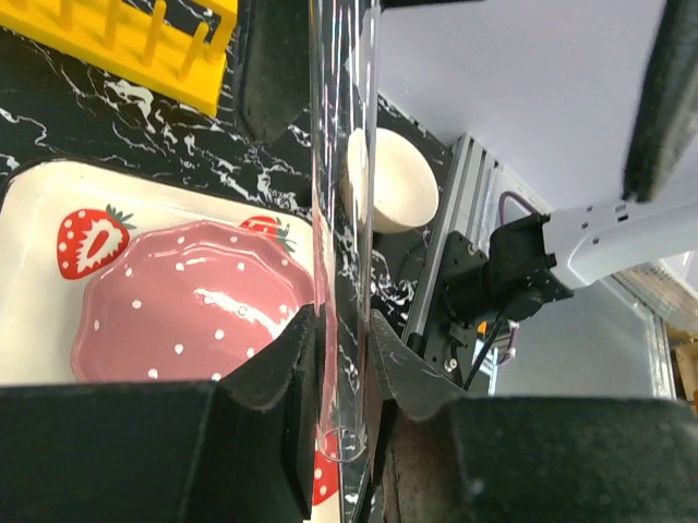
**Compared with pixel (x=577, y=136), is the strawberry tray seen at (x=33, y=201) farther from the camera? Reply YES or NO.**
NO

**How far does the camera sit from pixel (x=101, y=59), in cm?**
37.0 cm

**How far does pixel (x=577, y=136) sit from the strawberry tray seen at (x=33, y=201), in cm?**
68.5 cm

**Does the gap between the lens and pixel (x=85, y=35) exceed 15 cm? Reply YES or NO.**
YES

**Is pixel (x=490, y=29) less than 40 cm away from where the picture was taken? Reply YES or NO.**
NO

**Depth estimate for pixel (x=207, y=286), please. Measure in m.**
0.344 m

